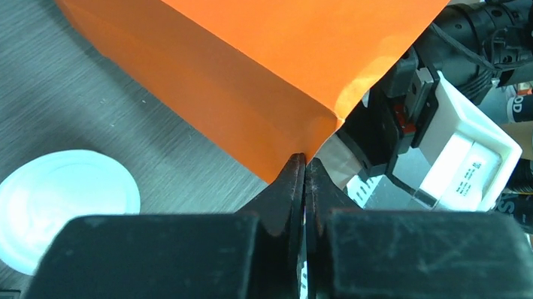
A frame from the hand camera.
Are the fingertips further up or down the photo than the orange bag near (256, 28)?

down

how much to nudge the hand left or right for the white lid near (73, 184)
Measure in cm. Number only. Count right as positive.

-17.9

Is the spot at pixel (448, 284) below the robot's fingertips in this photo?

yes

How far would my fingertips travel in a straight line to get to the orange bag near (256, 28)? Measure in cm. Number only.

6.1

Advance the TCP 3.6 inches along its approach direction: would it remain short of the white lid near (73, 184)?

no

